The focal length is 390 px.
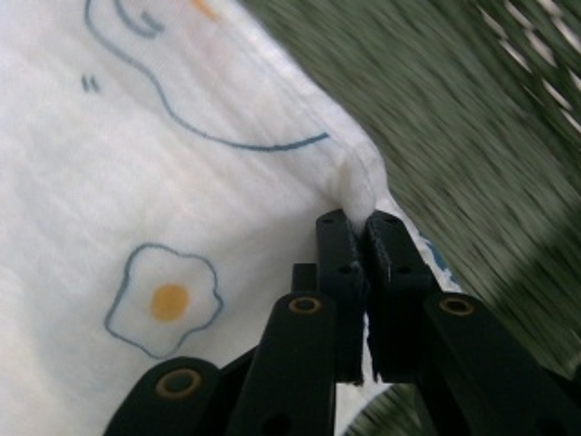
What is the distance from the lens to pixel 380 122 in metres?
0.122

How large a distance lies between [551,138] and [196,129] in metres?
0.113

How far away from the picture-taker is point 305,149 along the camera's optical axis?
9.6 cm

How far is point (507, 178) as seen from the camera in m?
0.130

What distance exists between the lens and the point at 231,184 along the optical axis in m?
0.097

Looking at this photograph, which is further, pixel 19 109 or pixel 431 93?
pixel 431 93

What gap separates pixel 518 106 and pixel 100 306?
0.453ft

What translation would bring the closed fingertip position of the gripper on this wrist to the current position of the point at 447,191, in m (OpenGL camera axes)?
(0.034, 0.015, -0.018)

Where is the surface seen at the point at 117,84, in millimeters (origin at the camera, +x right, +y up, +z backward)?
(-39, 31, -93)

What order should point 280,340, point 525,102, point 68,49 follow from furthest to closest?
point 525,102
point 68,49
point 280,340

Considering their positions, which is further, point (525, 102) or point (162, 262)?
point (525, 102)

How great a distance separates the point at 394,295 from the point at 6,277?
0.092 m

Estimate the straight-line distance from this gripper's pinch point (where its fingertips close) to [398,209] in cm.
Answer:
2.3

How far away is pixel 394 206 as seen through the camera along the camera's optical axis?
0.405 ft

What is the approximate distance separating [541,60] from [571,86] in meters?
0.011

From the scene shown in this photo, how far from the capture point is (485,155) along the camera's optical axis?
0.420ft

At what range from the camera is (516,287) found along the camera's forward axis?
135 mm

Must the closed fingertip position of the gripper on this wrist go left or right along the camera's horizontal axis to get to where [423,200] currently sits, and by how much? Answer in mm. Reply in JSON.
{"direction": "right", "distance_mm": 26}

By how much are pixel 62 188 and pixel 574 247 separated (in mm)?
159

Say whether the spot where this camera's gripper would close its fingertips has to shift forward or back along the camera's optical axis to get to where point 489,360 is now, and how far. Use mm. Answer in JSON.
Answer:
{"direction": "back", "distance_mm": 57}

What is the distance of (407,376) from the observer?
0.076m

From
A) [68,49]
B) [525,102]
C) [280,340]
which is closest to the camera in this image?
[280,340]

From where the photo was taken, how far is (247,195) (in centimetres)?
9.8

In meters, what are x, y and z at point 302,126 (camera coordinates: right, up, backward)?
(0.003, 0.022, -0.094)

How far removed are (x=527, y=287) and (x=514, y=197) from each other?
1.32 inches

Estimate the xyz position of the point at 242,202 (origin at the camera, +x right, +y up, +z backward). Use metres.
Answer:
(-0.012, 0.004, -0.098)

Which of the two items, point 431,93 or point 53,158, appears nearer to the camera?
point 53,158
